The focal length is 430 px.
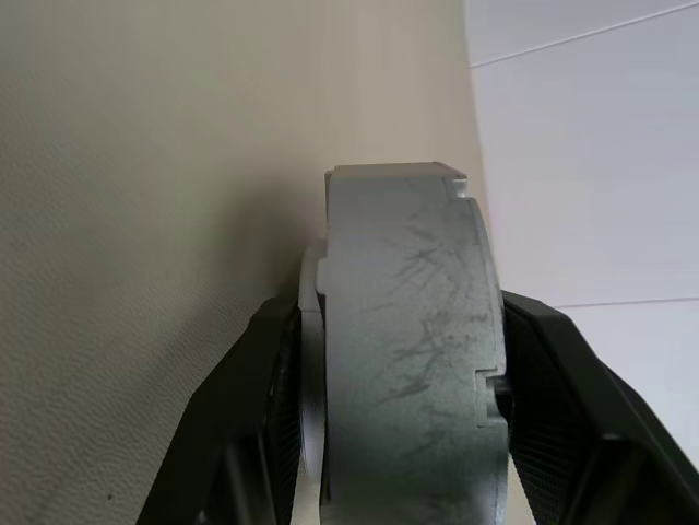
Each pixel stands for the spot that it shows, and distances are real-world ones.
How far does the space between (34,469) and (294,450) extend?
0.132ft

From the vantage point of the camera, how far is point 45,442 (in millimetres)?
66

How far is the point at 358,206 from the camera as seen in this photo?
84 mm

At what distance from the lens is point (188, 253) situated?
94mm

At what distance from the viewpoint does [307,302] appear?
3.17 inches

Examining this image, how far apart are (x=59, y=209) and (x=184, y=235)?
0.025m

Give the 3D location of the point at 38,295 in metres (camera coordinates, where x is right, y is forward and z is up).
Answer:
(-0.050, 0.069, -0.005)

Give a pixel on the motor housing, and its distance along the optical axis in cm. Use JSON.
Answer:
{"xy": [404, 318], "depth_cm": 7.1}

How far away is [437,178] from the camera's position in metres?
0.088

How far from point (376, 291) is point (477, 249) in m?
0.020

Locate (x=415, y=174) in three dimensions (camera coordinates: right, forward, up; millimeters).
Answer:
(14, 90, 19)

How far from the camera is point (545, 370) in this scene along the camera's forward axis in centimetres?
6.8

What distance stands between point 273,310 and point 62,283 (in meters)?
0.037

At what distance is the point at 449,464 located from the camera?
0.067 m

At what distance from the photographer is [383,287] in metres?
0.073
